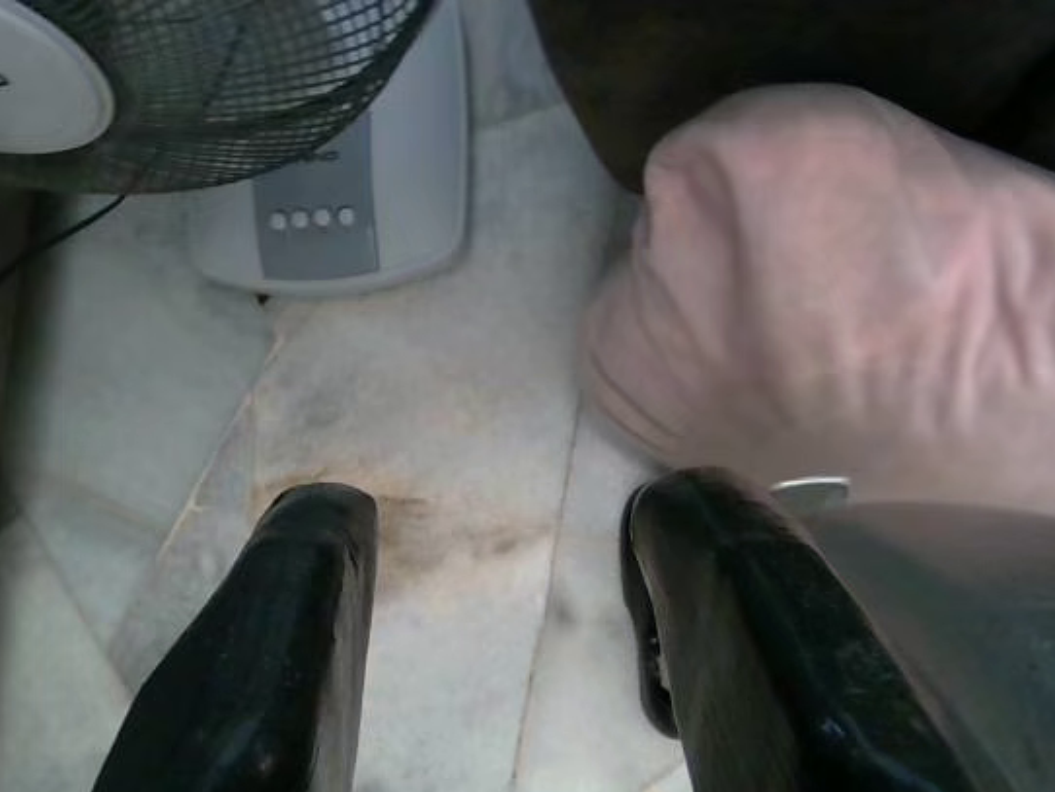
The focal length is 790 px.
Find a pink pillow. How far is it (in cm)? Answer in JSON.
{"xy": [837, 296], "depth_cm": 28.7}
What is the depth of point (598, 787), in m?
0.618
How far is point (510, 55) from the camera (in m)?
0.625
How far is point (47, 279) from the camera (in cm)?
69.6
